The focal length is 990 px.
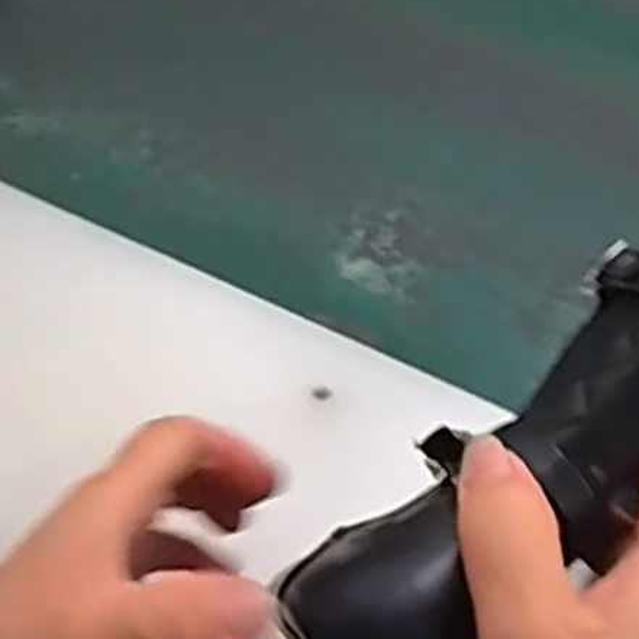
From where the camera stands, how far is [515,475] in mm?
283

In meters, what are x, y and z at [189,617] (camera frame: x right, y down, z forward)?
(-0.037, 0.082, 0.283)

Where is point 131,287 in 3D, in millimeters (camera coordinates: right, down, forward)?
(-114, -20, 594)

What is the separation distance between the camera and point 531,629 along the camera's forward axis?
0.829 feet

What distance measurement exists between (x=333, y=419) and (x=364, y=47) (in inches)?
20.80

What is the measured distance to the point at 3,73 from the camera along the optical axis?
2.755 ft

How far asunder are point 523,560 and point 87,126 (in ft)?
1.907

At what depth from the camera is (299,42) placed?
0.969 m

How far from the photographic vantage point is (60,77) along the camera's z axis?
815mm

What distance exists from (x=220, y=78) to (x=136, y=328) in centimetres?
38.5

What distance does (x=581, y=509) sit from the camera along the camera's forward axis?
29.5 cm

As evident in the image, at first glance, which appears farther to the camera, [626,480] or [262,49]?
[262,49]

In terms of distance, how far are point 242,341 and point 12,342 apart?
0.137 meters

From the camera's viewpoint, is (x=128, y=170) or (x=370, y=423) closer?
(x=370, y=423)

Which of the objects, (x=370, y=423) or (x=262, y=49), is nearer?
(x=370, y=423)

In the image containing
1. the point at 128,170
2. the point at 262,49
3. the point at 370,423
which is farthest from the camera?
the point at 262,49

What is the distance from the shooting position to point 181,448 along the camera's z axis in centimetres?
34.7

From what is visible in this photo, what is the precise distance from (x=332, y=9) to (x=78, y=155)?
0.378 m

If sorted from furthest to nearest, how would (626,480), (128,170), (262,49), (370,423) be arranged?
(262,49), (128,170), (370,423), (626,480)

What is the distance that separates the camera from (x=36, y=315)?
0.584m

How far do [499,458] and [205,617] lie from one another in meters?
0.093

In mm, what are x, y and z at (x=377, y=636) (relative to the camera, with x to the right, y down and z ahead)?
(15, 87, 290)

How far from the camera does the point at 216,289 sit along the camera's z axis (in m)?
0.585
